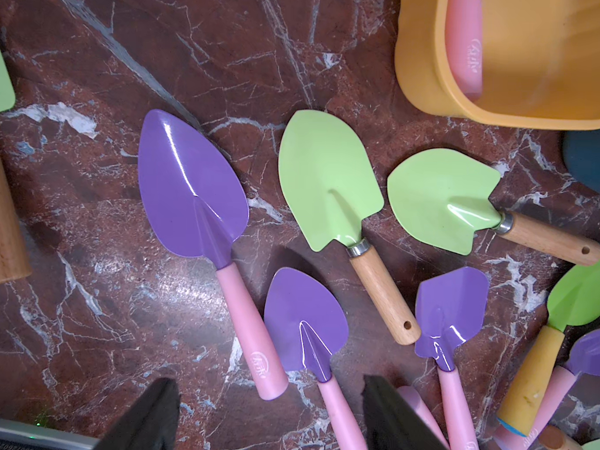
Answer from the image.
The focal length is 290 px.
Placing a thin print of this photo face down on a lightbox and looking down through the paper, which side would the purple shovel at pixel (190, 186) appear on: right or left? right
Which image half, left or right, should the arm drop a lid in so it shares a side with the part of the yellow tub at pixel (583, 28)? right
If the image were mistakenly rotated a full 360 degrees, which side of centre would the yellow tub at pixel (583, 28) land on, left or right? right
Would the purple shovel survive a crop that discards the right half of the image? yes
